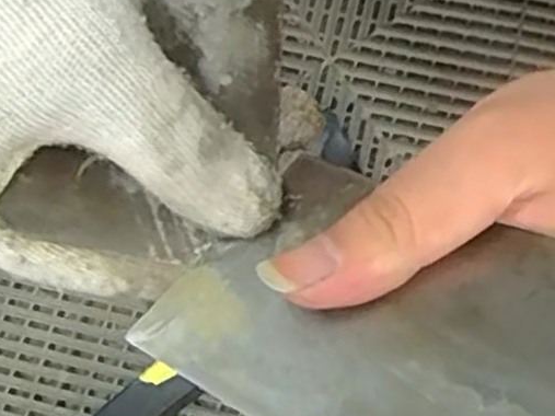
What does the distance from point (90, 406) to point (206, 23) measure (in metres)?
0.438

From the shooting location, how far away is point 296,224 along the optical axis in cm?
22.1

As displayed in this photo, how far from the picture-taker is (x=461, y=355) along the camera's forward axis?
0.596ft

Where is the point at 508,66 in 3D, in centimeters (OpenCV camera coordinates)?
(18.0, -11.0, 63.1)

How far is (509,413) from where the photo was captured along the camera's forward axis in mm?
168

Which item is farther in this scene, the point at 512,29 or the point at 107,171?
the point at 512,29

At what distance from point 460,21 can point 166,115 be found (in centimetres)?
49.6

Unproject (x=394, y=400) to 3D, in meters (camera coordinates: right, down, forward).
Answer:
(0.026, 0.042, 0.178)

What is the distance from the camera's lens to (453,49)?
0.641 meters

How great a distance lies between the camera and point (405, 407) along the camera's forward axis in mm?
176

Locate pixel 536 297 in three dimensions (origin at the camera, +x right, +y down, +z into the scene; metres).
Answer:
(0.060, 0.020, 0.186)

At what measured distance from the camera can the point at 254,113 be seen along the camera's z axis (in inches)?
9.63

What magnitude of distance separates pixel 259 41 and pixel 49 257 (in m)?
0.096

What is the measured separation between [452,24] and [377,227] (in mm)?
487

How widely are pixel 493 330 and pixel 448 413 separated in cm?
2.4

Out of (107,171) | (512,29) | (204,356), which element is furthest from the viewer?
(512,29)

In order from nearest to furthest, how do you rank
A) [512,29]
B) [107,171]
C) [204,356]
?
[204,356] < [107,171] < [512,29]

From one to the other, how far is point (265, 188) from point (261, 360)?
47 millimetres

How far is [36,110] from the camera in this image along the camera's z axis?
0.191 metres

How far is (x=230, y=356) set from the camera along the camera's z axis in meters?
0.196

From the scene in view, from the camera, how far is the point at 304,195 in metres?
0.229
